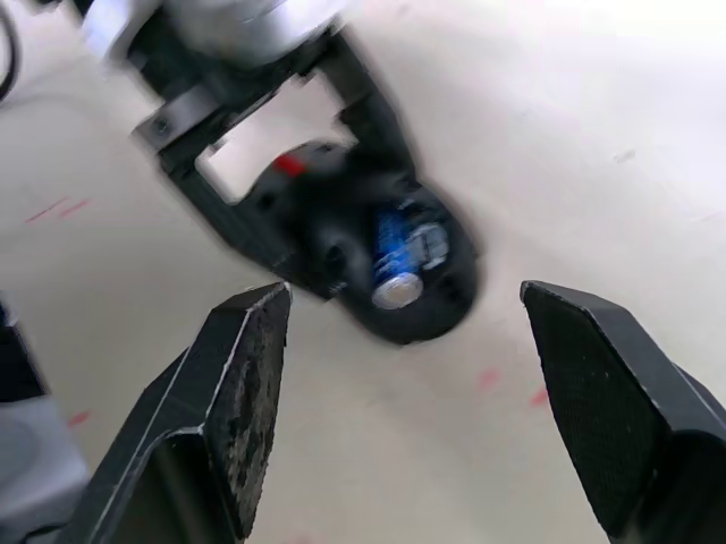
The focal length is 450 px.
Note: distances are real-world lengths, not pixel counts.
Prompt: how far the spot at (651, 509) from the spot at (351, 394)
Response: 109 mm.

Prompt: Find the depth of the spot at (490, 227).
Response: 187 mm.

Prompt: How far from the camera would you say the spot at (204, 211) is?
Response: 152 mm.

Prompt: Give me the direct distance from the spot at (243, 40) to the spot at (204, 211).
Response: 57 mm.

Prompt: which one is more distant the spot at (651, 509) or the spot at (212, 235)
Response: The spot at (212, 235).

